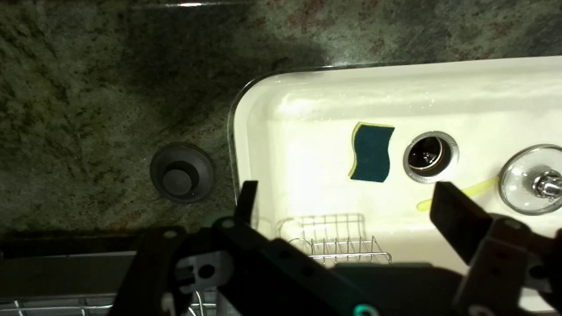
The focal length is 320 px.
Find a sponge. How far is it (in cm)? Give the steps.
Pixel: (372, 153)
Edges: (367, 180), (374, 124)
Size in the image = sqrt((374 - 367)**2 + (180 - 124)**2) = 56 px
Actual size ~ 12.0 cm
Depth = focal length * actual size / size in the image = 320 * 12.0 / 56 = 68.6 cm
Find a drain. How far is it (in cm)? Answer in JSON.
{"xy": [431, 157], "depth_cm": 66.7}
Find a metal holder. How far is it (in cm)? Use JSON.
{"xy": [346, 254], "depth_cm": 68.4}
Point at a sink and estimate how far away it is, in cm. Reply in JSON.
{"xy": [309, 153], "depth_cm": 64.5}
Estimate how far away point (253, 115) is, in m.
0.485
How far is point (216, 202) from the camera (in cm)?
44.4
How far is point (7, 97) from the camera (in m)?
0.396
